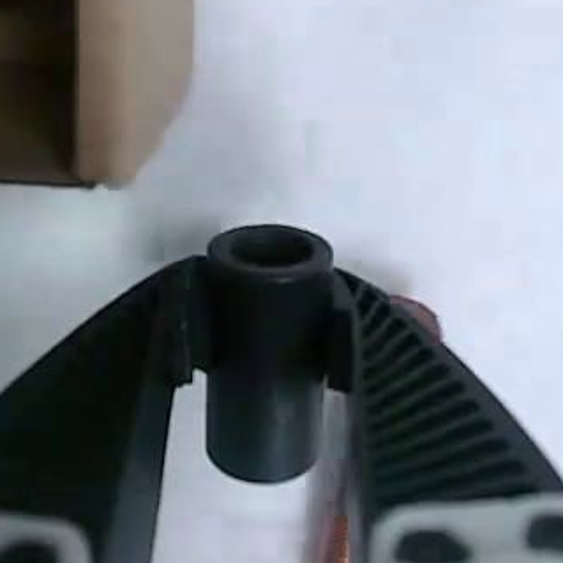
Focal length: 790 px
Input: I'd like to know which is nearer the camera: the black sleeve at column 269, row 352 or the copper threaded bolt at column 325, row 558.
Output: black sleeve
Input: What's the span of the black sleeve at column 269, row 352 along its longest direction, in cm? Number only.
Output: 4.2
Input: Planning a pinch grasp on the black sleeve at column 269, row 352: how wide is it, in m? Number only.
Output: 0.021
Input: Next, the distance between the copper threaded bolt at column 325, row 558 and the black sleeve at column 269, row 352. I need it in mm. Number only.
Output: 71
